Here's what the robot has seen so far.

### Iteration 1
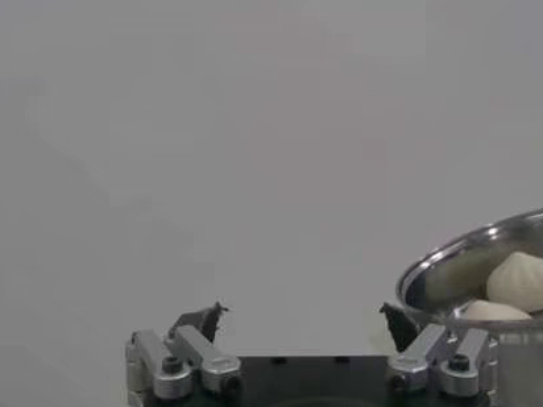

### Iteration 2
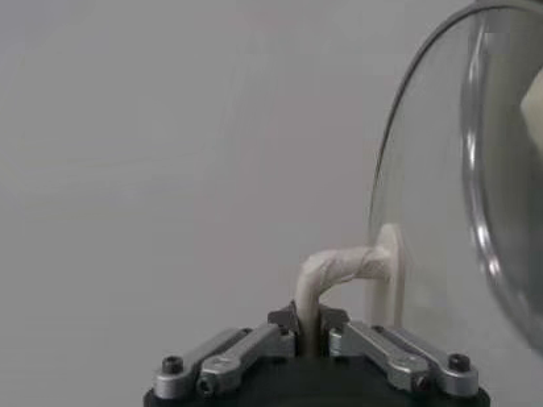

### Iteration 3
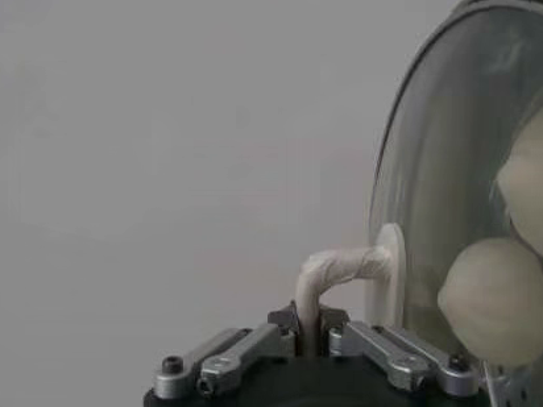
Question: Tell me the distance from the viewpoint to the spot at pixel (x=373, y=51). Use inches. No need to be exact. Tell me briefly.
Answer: About 19 inches.

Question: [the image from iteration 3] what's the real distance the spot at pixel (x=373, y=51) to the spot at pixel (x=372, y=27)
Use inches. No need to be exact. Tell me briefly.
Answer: About 1 inch apart.

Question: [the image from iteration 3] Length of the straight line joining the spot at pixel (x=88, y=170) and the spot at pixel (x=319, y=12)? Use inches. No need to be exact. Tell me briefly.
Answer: It's about 12 inches.

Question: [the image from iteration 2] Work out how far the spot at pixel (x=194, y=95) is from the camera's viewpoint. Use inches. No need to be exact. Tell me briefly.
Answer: Roughly 20 inches from the viewpoint.

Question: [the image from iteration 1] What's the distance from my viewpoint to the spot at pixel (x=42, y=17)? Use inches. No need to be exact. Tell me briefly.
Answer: Maybe 24 inches.

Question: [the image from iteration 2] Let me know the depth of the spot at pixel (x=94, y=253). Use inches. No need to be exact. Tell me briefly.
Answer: Its depth is about 21 inches.

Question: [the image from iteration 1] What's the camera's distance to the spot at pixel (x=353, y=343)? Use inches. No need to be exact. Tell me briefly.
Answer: Roughly 27 inches from the viewpoint.

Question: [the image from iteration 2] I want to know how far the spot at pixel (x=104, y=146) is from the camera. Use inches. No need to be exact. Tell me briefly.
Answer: 21 inches or so.

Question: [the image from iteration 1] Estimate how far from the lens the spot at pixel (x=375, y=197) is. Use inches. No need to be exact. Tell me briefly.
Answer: I'd estimate 26 inches.

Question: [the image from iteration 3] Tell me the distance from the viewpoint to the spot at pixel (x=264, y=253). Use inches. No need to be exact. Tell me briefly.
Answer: I'd estimate 19 inches.

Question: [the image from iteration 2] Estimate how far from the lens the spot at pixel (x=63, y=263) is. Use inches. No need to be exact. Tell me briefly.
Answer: That's 21 inches.

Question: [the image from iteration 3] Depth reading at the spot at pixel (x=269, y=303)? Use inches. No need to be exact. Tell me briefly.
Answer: 19 inches, roughly.

